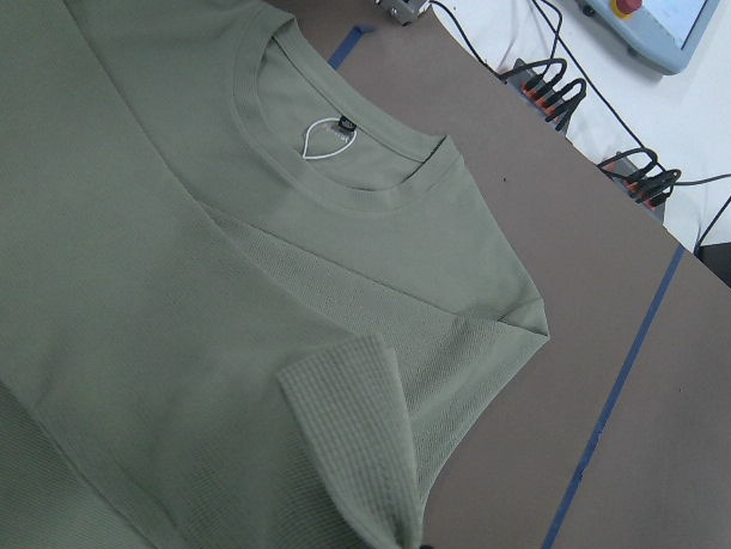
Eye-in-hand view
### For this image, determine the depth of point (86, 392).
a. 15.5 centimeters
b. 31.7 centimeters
b. 31.7 centimeters

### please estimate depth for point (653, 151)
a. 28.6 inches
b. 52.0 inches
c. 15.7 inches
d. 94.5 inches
a. 28.6 inches

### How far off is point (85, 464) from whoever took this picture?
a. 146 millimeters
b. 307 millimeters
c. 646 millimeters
b. 307 millimeters

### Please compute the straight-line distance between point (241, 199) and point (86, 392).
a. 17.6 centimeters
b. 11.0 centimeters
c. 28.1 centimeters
a. 17.6 centimeters

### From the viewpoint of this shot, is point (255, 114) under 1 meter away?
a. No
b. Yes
b. Yes

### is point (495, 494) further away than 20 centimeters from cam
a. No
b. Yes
b. Yes

